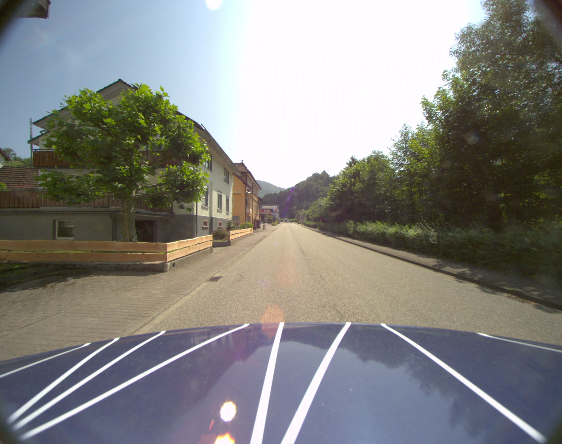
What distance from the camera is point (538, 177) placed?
9147mm

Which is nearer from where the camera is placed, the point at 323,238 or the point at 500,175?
the point at 500,175

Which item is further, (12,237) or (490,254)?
(12,237)

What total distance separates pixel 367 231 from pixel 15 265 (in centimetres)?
1651

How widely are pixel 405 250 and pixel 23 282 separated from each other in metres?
14.4

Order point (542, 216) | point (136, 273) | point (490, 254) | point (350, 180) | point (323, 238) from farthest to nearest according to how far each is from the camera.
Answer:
1. point (350, 180)
2. point (323, 238)
3. point (542, 216)
4. point (490, 254)
5. point (136, 273)

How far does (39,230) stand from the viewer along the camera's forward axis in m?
9.11

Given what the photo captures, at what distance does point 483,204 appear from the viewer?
9.19m

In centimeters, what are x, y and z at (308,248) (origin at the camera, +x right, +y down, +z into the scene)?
(163, 150, 1228)

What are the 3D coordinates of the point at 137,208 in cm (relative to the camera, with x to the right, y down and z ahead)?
(-726, -77, 990)

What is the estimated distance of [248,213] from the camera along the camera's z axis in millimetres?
29358

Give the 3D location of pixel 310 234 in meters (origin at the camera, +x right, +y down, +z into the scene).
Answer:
(3.51, 1.34, 24.61)

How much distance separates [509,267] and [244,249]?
1082 centimetres

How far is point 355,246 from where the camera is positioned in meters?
14.0

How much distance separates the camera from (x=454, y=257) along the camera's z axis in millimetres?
7294

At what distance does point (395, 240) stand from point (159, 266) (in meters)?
11.3

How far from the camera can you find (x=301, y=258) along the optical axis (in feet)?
30.2

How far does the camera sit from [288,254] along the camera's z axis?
10.2m

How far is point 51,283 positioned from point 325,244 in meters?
13.2

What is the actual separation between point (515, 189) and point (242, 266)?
11828mm

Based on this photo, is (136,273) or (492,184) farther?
(492,184)

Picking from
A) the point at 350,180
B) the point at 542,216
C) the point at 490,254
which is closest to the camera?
the point at 490,254

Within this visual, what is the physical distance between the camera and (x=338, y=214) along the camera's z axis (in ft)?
105
